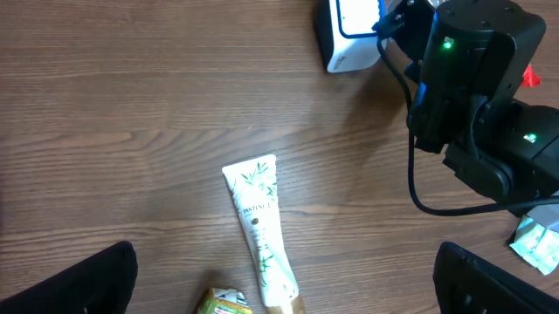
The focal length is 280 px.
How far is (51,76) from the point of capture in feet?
1.239

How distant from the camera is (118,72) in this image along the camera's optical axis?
39.6cm

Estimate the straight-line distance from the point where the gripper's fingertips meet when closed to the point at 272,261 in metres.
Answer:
0.279

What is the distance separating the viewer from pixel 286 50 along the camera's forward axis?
455mm

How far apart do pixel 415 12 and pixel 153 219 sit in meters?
0.396

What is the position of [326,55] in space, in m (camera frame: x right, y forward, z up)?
(0.070, 0.441, 0.159)

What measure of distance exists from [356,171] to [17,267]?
45.4 cm

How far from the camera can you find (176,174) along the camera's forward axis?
38.6cm

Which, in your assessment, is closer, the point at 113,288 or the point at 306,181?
the point at 113,288

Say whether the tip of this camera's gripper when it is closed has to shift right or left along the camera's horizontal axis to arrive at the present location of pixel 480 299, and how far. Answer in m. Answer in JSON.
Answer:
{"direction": "right", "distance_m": 0.049}

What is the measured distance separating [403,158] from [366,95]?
4.72 inches

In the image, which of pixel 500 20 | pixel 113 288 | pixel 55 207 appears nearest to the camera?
pixel 113 288

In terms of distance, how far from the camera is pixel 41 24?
0.388 m

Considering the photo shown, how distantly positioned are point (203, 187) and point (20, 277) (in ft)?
0.753

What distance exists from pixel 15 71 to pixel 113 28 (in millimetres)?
135

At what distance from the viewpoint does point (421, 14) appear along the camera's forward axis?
29.8cm

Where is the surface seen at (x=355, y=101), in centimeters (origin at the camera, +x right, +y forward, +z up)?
(12.1, 46.2, 9.1)

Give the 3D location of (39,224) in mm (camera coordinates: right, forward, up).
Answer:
(-296, 343, -82)

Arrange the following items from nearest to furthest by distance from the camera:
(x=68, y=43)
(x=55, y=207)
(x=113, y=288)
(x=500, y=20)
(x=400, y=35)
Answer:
(x=113, y=288), (x=500, y=20), (x=400, y=35), (x=55, y=207), (x=68, y=43)

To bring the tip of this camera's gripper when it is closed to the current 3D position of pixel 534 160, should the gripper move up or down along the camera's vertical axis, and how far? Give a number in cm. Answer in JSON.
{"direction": "up", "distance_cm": 3.2}

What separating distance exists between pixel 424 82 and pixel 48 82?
458mm

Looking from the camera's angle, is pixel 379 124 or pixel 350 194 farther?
pixel 379 124

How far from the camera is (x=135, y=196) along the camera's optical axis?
371mm

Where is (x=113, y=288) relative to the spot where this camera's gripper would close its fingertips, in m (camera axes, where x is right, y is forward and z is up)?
(-0.049, -0.011, -0.005)

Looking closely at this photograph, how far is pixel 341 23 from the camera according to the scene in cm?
40.1

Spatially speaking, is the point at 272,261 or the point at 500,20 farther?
the point at 272,261

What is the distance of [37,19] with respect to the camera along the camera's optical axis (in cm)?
38.8
